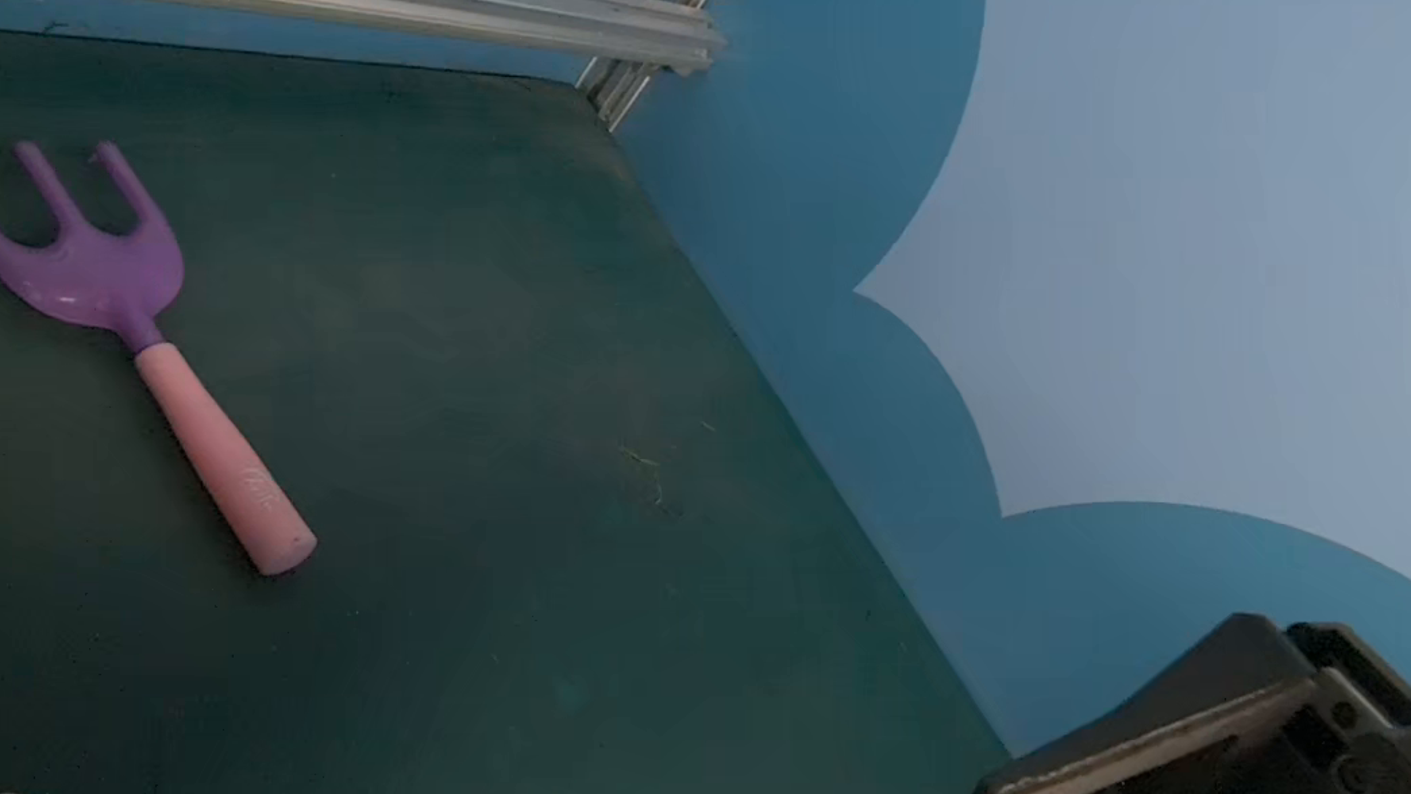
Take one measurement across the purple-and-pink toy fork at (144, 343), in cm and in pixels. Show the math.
Physical span ≈ 20.1 cm
Edge pixels: (13, 146), (294, 567)
Span in pixels = √((294 − 13)² + (567 − 146)²) = 506 px
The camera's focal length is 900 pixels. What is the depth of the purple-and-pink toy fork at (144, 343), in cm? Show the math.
Distance = focal length × physical span / span in pixels = 900 × 20.1 / 506 = 35.8 cm
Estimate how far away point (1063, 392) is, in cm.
66.9
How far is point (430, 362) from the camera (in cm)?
49.3
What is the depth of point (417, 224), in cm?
53.0
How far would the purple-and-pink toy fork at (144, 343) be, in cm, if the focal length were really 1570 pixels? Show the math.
Distance = focal length × physical span / span in pixels = 1570 × 20.1 / 506 = 62.4 cm
